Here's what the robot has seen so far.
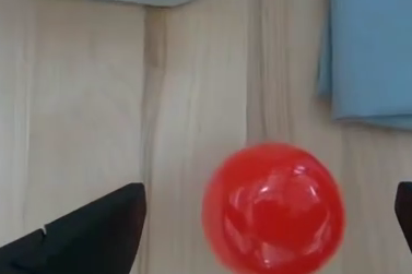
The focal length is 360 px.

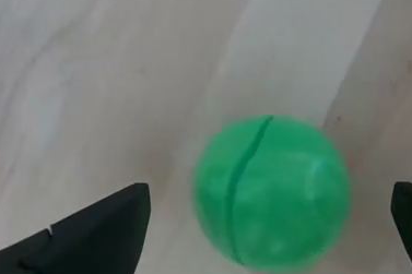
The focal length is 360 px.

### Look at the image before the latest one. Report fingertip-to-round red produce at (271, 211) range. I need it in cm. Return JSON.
{"answer_cm": 1.8}

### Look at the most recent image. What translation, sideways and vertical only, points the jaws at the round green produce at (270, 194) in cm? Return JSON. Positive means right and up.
{"right_cm": -0.3, "up_cm": 1.1}

